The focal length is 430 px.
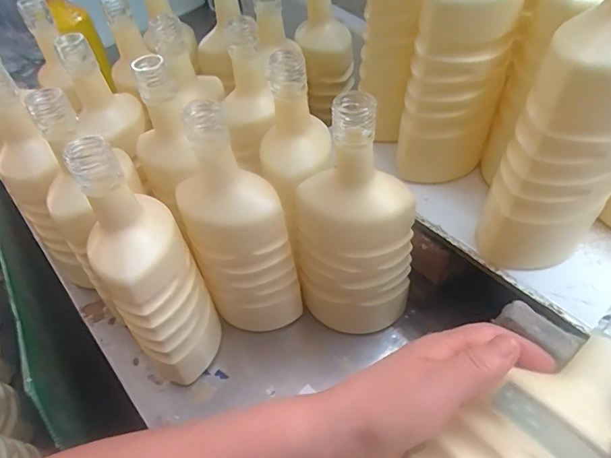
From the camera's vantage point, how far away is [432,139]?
387 millimetres

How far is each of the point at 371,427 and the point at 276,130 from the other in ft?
0.88

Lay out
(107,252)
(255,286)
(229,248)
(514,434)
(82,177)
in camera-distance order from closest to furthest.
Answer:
1. (514,434)
2. (82,177)
3. (107,252)
4. (229,248)
5. (255,286)

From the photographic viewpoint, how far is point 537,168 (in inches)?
11.17

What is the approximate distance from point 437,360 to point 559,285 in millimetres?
154

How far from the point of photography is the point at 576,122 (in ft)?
0.84

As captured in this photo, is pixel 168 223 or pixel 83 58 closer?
pixel 168 223

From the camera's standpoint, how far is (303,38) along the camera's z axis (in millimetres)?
534

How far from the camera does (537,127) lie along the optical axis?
27.0 centimetres

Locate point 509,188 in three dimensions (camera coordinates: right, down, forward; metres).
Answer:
(0.145, -0.028, 0.304)

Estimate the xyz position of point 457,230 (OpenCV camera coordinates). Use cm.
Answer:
(13.9, 0.1, 39.2)

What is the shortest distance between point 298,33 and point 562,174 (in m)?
0.39

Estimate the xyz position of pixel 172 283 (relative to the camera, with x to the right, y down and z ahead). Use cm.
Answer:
(-10.8, 4.4, 34.9)

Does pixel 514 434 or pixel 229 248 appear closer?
pixel 514 434

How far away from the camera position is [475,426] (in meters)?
0.25

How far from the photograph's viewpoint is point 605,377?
25.8cm

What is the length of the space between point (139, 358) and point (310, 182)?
267mm

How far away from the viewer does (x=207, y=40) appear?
21.65 inches

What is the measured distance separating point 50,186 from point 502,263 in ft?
1.32

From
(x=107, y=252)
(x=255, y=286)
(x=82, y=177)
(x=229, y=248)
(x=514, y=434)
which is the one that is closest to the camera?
(x=514, y=434)

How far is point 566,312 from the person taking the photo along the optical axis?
0.32m

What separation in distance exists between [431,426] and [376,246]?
0.505 ft

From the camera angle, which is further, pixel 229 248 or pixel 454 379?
pixel 229 248
